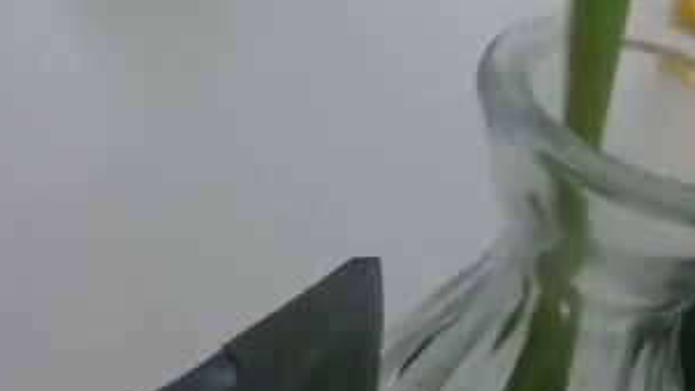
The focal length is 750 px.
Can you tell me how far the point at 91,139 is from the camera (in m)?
0.241

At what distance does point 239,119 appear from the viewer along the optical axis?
25.8cm

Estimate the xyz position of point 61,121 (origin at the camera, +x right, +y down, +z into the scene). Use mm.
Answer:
(-87, -23, 247)

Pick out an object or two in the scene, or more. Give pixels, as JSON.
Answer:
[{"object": "clear glass vase", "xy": [610, 237]}]

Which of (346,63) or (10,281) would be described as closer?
(10,281)

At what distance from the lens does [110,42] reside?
286 millimetres

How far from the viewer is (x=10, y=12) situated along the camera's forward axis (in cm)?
29.3

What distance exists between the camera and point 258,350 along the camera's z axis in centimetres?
7.7

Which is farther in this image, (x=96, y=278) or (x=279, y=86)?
(x=279, y=86)

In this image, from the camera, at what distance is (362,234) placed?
0.221m

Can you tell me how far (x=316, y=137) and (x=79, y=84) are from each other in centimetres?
8.0

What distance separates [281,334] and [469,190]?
167 mm

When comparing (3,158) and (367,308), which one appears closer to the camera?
(367,308)

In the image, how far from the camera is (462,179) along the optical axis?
0.801 feet

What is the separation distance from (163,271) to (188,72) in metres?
0.096

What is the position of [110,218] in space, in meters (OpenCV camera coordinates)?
(-0.063, 0.006, 0.216)

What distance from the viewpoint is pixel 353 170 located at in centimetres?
24.3

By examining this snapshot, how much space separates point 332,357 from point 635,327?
0.043 m
